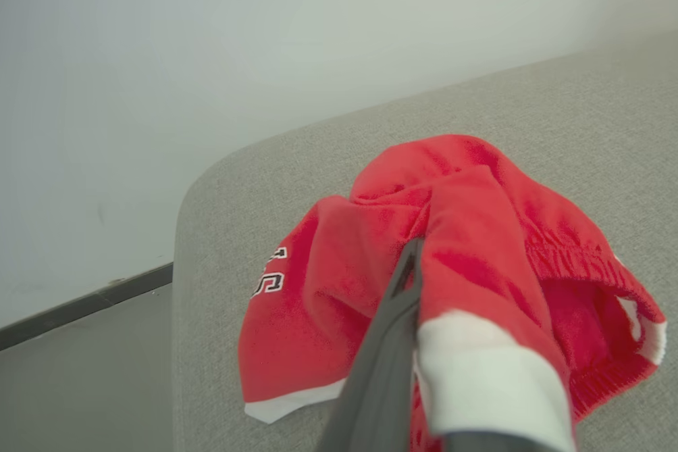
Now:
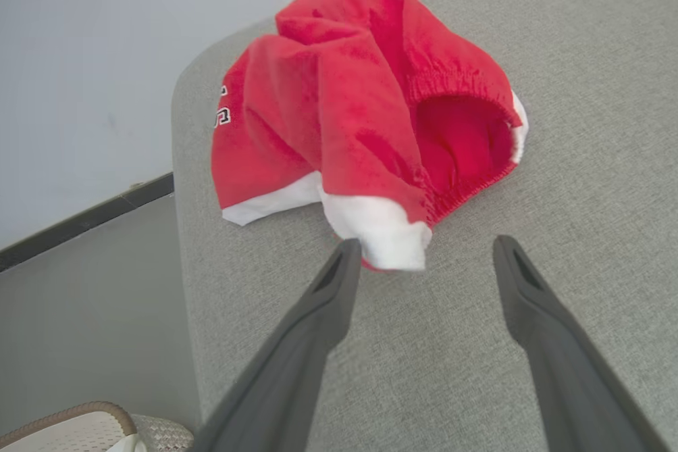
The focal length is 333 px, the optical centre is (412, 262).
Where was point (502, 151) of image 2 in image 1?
[627, 346]
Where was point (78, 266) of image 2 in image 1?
[35, 369]
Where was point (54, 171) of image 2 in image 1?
[24, 268]
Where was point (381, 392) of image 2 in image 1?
out of view
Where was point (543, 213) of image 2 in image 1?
[677, 420]
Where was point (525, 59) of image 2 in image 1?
[597, 205]
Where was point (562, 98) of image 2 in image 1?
[652, 255]
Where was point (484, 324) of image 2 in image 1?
out of view
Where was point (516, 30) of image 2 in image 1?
[577, 169]
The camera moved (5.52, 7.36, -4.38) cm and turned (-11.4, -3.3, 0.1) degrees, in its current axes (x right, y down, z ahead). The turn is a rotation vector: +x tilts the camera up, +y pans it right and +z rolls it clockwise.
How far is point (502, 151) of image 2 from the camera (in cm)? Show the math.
Match in image 1: (627, 346)
Lens distortion: small
With the camera's turn undone = (627, 346) rotated by (11.4, 3.3, -0.1) degrees = (648, 280)
Shift in x = 648 - 502 = 146 px
Pixels from centre = 648 - 412 = 236 px
Depth = (focal length · move right - pixels from centre · move ahead) / shift = (333 · 5.52 - 236 · (-4.38)) / 146 = (1838.16 - (-1033.68)) / 146 = 2871.84 / 146 = 19.7 cm
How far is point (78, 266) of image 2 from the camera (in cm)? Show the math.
Match in image 1: (35, 369)
Lens distortion: too large to triangulate
Depth by eye ≈ 71.8 cm
